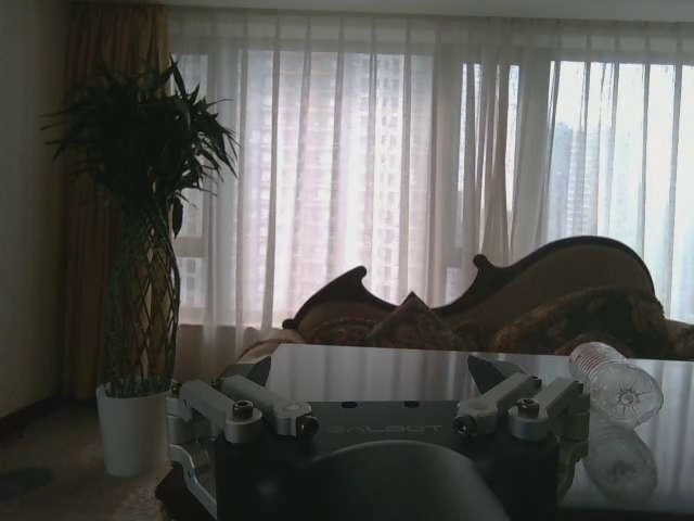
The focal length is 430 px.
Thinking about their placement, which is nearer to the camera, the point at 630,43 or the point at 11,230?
the point at 11,230

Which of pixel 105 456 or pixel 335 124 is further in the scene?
pixel 335 124

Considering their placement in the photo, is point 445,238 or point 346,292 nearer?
point 346,292

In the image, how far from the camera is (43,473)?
1726mm

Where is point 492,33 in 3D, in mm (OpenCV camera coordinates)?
(853, -1350, 2480)

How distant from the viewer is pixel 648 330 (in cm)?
160.7

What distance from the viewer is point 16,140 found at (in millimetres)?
2072

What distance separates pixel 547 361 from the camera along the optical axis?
2.185 ft

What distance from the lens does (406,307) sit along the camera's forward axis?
1664 mm

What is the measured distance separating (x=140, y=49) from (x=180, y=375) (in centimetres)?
188.0

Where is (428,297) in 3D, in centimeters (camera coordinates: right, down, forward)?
(47.7, 20.3, 250.3)

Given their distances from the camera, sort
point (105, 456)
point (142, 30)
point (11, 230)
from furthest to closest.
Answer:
point (142, 30) → point (11, 230) → point (105, 456)

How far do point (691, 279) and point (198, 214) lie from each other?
295.6 cm

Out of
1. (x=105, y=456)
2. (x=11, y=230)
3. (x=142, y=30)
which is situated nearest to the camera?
(x=105, y=456)

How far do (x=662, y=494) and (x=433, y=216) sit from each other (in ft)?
7.434

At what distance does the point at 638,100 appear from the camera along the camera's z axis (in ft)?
8.171

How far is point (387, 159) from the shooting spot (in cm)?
251.1

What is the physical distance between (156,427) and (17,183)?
140.4cm

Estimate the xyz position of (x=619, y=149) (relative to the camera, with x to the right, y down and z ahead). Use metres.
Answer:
(1.615, -0.676, 2.501)

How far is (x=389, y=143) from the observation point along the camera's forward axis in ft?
8.231

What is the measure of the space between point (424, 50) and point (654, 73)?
1.359 m

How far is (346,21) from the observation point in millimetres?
2488

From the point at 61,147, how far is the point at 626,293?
2271mm
